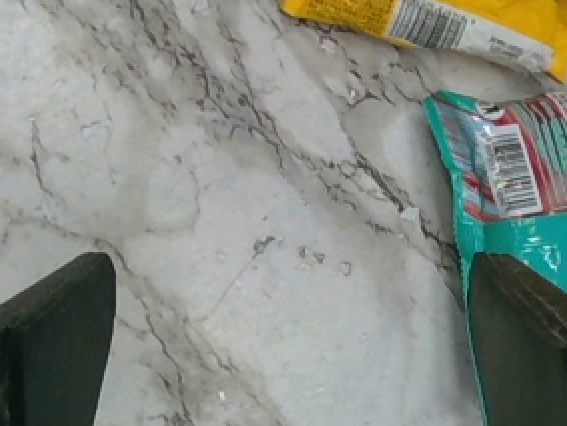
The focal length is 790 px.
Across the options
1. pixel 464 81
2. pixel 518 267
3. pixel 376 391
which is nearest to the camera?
pixel 518 267

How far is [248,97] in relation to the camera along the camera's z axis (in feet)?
1.027

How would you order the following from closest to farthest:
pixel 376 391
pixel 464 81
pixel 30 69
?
pixel 30 69 → pixel 376 391 → pixel 464 81

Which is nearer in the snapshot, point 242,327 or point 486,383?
point 486,383

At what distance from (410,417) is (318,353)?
1.86 inches

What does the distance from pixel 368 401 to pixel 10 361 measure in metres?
0.232

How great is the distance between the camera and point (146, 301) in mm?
294

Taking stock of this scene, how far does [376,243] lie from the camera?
12.73 inches

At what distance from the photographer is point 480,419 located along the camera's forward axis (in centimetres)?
32.9

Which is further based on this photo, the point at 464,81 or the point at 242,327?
the point at 464,81

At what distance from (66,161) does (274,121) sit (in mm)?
81

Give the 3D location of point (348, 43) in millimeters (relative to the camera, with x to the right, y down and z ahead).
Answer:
(28, -72, 328)

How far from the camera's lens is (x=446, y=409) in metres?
0.325

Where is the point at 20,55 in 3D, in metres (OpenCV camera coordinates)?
(-0.095, -0.058, 0.289)

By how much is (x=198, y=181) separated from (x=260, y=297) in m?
0.050

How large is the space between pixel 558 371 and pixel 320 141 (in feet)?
0.759

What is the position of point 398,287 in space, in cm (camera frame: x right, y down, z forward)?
(4.8, 3.0, 32.4)

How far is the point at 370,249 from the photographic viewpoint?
32.2 centimetres

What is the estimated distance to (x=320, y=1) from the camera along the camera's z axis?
12.41 inches

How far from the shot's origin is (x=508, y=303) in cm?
11.9

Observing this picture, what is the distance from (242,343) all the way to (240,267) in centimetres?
2.9

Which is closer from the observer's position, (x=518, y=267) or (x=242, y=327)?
(x=518, y=267)

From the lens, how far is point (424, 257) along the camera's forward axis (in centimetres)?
32.9
